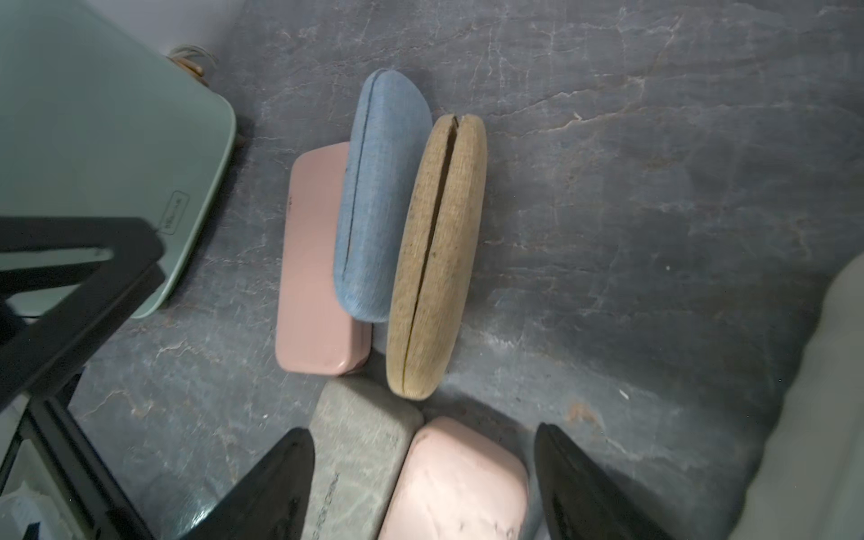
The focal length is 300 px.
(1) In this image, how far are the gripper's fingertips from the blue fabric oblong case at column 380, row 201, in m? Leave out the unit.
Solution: 0.124
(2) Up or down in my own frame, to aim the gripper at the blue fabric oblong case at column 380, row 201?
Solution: up
